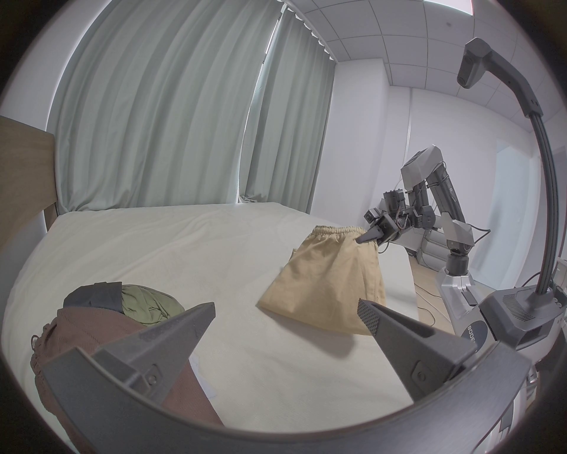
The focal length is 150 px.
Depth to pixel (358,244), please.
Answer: Pixel (358,244) sits 30.9 centimetres from the camera.
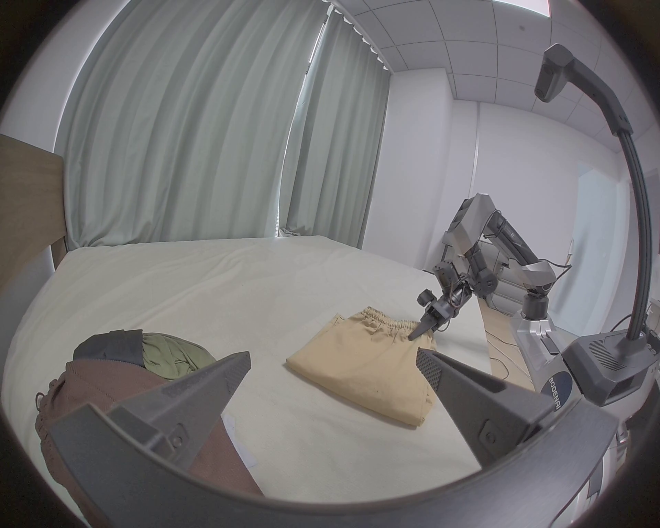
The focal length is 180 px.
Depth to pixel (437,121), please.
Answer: Pixel (437,121) sits 163.7 centimetres from the camera.
